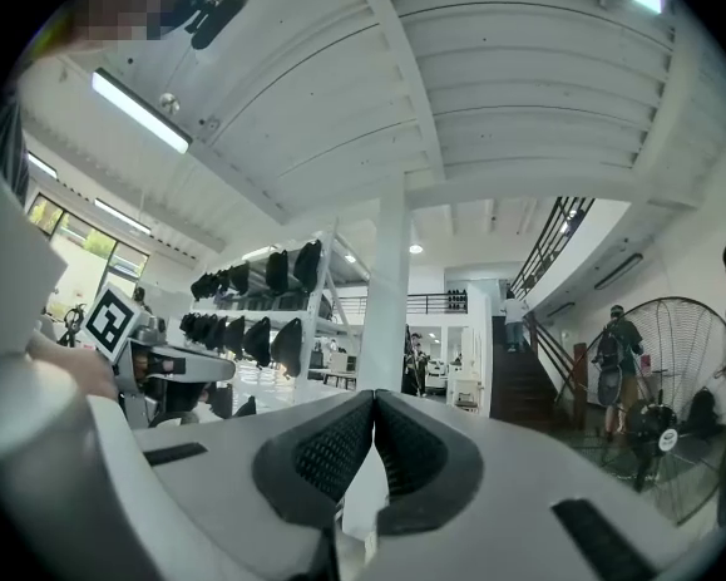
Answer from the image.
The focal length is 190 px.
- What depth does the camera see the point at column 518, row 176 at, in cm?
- 107 cm
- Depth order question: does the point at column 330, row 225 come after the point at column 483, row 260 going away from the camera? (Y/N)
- N
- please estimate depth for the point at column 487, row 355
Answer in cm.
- 241 cm
